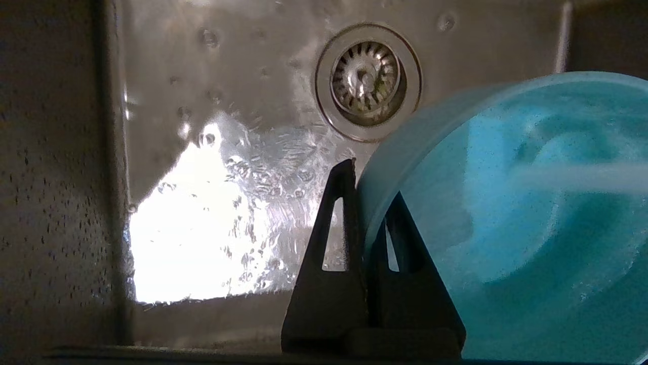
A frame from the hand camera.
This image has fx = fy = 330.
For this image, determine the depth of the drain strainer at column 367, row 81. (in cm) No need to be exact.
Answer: 33 cm
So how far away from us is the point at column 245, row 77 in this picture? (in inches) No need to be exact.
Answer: 12 in
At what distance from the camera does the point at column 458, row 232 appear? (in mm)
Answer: 159 mm
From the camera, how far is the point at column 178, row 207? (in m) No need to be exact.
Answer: 0.30 m
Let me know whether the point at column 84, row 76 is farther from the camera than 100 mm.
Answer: yes
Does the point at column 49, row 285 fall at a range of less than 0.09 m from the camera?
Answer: no
